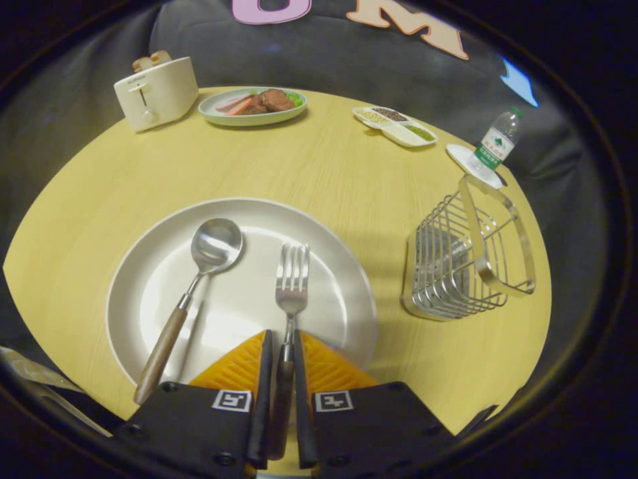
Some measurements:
[request] If I'm looking through this camera, how far away is pixel (451, 299)? Give it in centimeters.
[reply] By my estimate, pixel (451, 299) is 14.4 cm from the camera.
[request] Depth to the divided white dish near (395, 124), please. Give it in centimeters.
[reply] The camera's distance to the divided white dish near (395, 124) comes out to 35.9 cm.
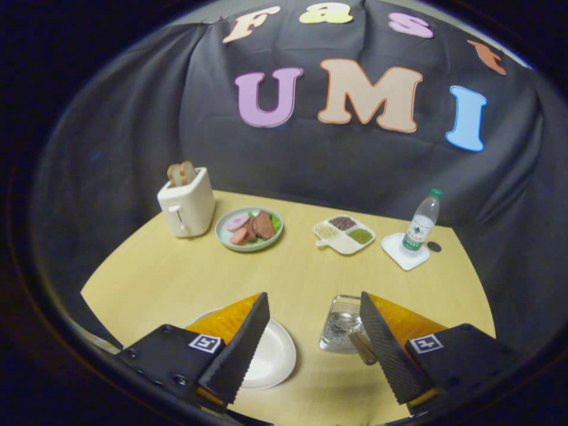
[request] If I'm looking through this camera, how far away is the table near (306, 277)? Give it in centimeters.
[reply] By my estimate, the table near (306, 277) is 42.7 cm from the camera.
[request] Depth to the white plate near (274, 358), please. Give it in centimeters.
[reply] The camera's distance to the white plate near (274, 358) comes out to 24.5 cm.
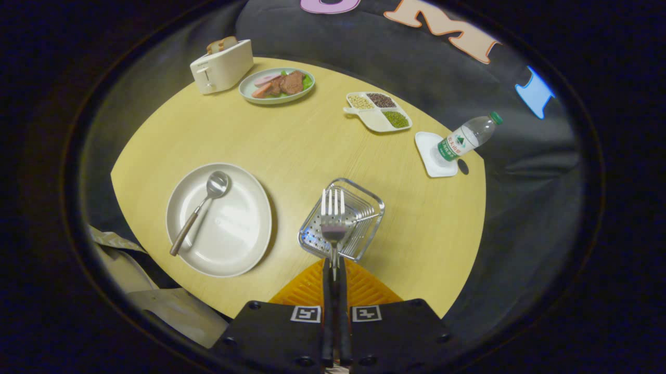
[request] If I'm looking through this camera, how far away is the spoon near (217, 184)? Give it in centimeters.
[reply] By my estimate, the spoon near (217, 184) is 25.0 cm from the camera.
[request] Depth to the white plate near (244, 234), please. Give it in centimeters.
[reply] The camera's distance to the white plate near (244, 234) comes out to 24.6 cm.
